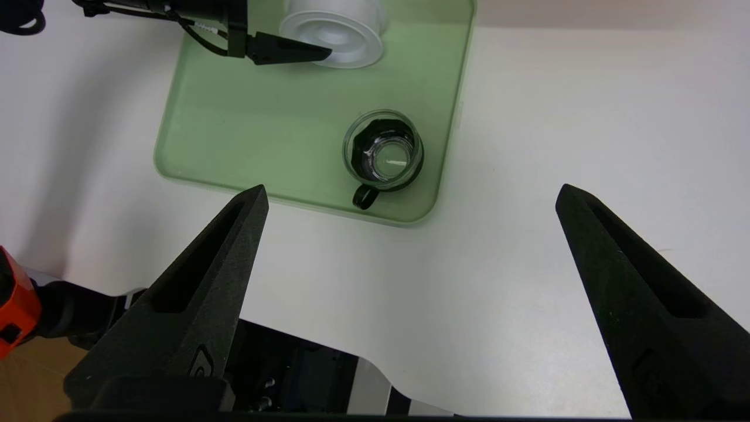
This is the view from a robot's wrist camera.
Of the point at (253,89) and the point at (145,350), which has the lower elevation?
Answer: point at (253,89)
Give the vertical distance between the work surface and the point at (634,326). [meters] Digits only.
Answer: 0.298
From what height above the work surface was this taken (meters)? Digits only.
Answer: 0.390
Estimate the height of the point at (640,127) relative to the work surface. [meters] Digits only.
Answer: 0.000
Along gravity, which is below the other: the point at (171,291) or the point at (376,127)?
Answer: point at (376,127)
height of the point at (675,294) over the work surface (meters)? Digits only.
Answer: 0.298
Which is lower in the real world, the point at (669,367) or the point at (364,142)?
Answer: point at (364,142)
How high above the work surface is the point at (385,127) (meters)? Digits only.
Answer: 0.032
